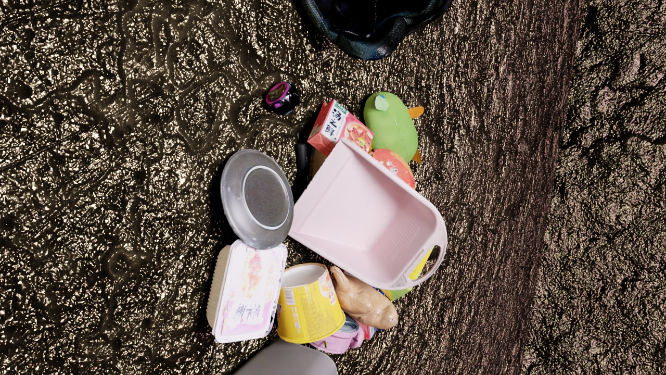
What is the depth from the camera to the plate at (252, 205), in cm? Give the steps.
Edge pixels: (257, 150), (257, 249)
Physical size parallel to the image plane ~ 17.0 cm
Size in the image = 249 - 150 = 99 px
Focal length ~ 480 px
Distance from the camera = focal length * physical size / size in the image = 480 * 17.0 / 99 = 82.4 cm
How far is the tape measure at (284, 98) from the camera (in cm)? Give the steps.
Edge pixels: (269, 108), (295, 88)
Physical size parallel to the image plane ~ 5.9 cm
Size in the image = sqrt((295 - 269)**2 + (108 - 88)**2) = 33 px
Distance from the camera = focal length * physical size / size in the image = 480 * 5.9 / 33 = 85.8 cm
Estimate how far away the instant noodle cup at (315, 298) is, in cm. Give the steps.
Edge pixels: (311, 262), (311, 343)
Physical size parallel to the image plane ~ 15.6 cm
Size in the image = 343 - 262 = 81 px
Distance from the camera = focal length * physical size / size in the image = 480 * 15.6 / 81 = 92.4 cm
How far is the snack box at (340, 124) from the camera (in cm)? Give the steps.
Edge pixels: (320, 108), (370, 150)
Physical size parallel to the image plane ~ 12.9 cm
Size in the image = sqrt((370 - 320)**2 + (150 - 108)**2) = 65 px
Distance from the camera = focal length * physical size / size in the image = 480 * 12.9 / 65 = 95.3 cm
